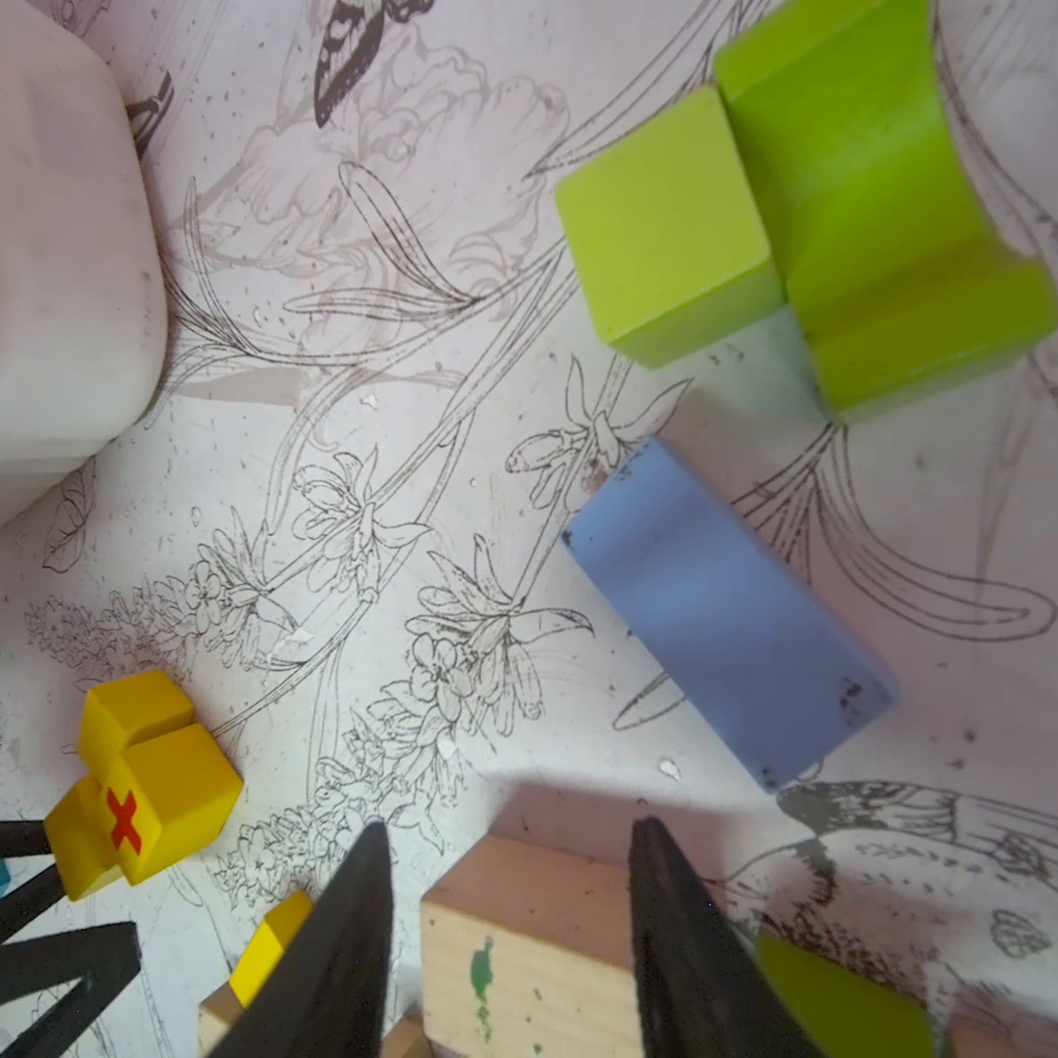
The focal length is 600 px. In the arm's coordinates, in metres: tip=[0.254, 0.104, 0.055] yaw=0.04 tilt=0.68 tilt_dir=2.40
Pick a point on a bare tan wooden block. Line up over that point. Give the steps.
Bare tan wooden block: at (526, 912)
Spot straight below the gripper: (618, 752)
Gap right in the picture ≈ -0.011 m
Gap up in the picture ≈ -0.027 m
Picture right, in the arm's axes = (cos(yaw), sin(yaw)) = (cos(0.04), sin(0.04)) = (0.999, 0.040)
Picture up, in the arm's axes = (-sin(yaw), cos(yaw)) = (-0.040, 0.999)
Move = gap right × picture right + gap up × picture up = -0.011 × (0.999, 0.040) + (-0.027) × (-0.040, 0.999) = (-0.010, -0.027) m
Target = tip + move = (0.254, 0.104) + (-0.010, -0.027) = (0.244, 0.077) m
Length of the move = √((-0.010)² + (-0.027)²) = 0.029 m
Lined up to begin with (within 0.02 m)? 0.029 ≥ 0.02, so no
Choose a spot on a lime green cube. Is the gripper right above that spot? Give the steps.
Lime green cube: at (667, 240)
Spot straight below the gripper: (618, 752)
Gap right in the picture ≈ 0.020 m
Gap up in the picture ≈ 0.093 m
Picture right, in the arm's axes = (cos(yaw), sin(yaw)) = (cos(0.04), sin(0.04)) = (0.999, 0.040)
Picture up, in the arm's axes = (-sin(yaw), cos(yaw)) = (-0.040, 0.999)
Move = gap right × picture right + gap up × picture up = 0.020 × (0.999, 0.040) + 0.093 × (-0.040, 0.999) = (0.016, 0.094) m
Target = tip + move = (0.254, 0.104) + (0.016, 0.094) = (0.270, 0.198) m
Length of the move = √(0.016² + 0.094²) = 0.095 m
Lined up (within 0.02 m)? 0.095 ≥ 0.02, so no
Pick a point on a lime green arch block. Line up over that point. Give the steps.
Lime green arch block: at (920, 302)
Spot straight below the gripper: (618, 752)
Gap right in the picture ≈ 0.055 m
Gap up in the picture ≈ 0.079 m
Picture right, in the arm's axes = (cos(yaw), sin(yaw)) = (cos(0.04), sin(0.04)) = (0.999, 0.040)
Picture up, in the arm's axes = (-sin(yaw), cos(yaw)) = (-0.040, 0.999)
Move = gap right × picture right + gap up × picture up = 0.055 × (0.999, 0.040) + 0.079 × (-0.040, 0.999) = (0.052, 0.081) m
Target = tip + move = (0.254, 0.104) + (0.052, 0.081) = (0.306, 0.185) m
Length of the move = √(0.052² + 0.081²) = 0.096 m
Lined up to begin with (within 0.02 m)? 0.096 ≥ 0.02, so no
